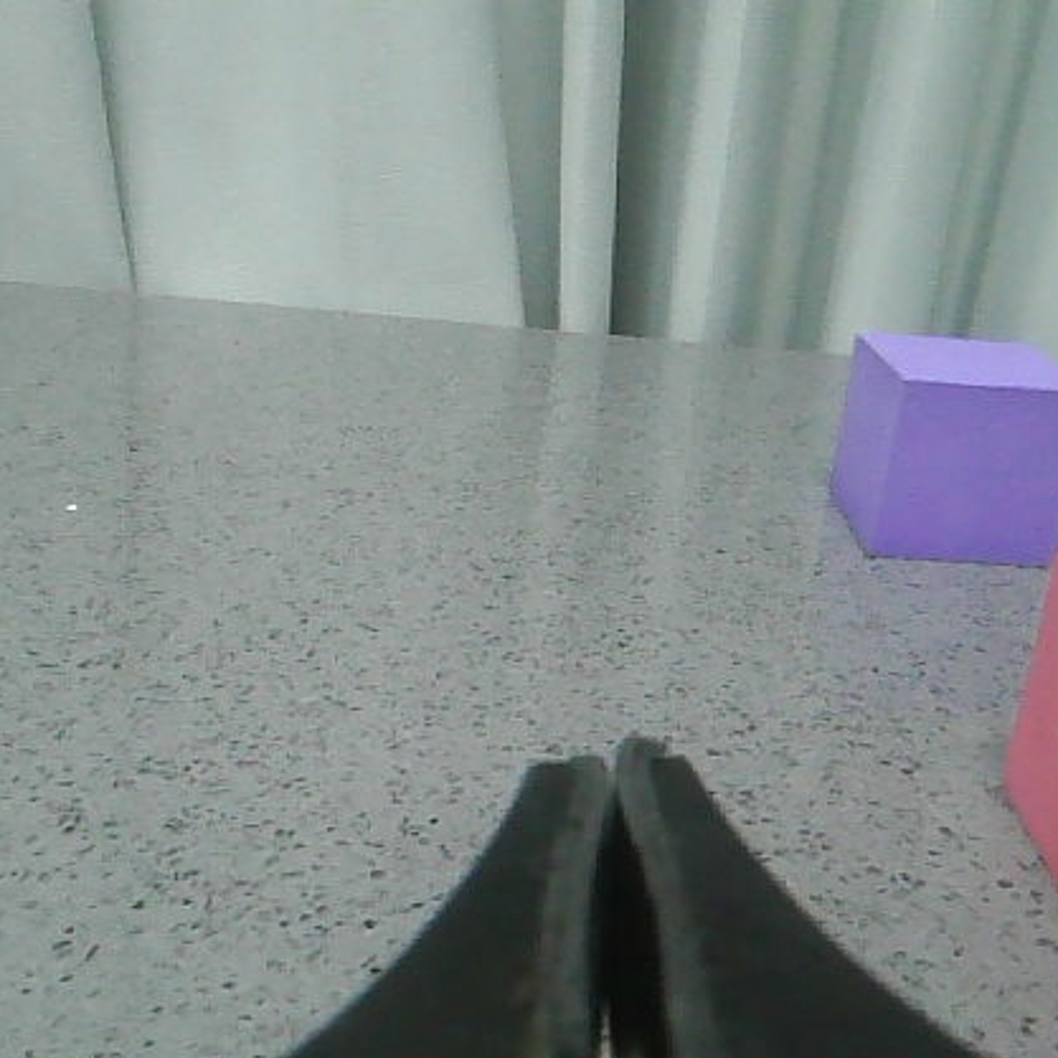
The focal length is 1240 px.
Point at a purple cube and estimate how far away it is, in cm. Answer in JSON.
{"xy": [962, 430], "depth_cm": 38.6}
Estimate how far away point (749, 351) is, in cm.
63.6
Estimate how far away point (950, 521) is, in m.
0.40
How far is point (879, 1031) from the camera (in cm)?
7.3
